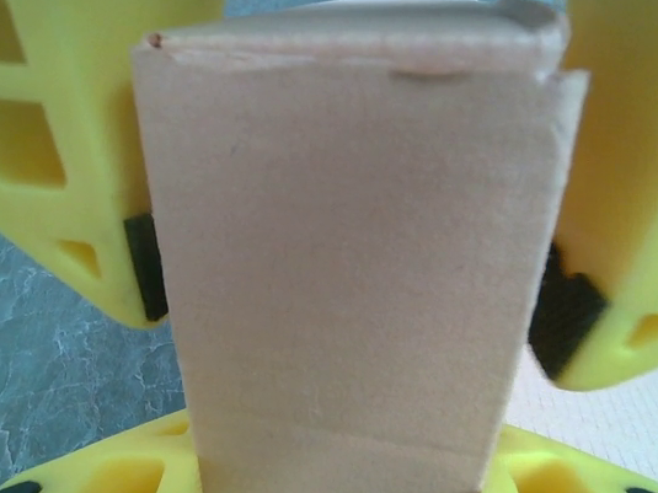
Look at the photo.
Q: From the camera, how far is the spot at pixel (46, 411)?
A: 8.4 inches
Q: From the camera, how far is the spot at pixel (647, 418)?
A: 9.0 inches
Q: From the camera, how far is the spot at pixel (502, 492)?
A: 2.4 inches
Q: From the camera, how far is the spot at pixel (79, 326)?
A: 9.5 inches
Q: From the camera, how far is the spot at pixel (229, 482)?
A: 2.5 inches
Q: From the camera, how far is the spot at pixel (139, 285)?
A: 2.4 inches
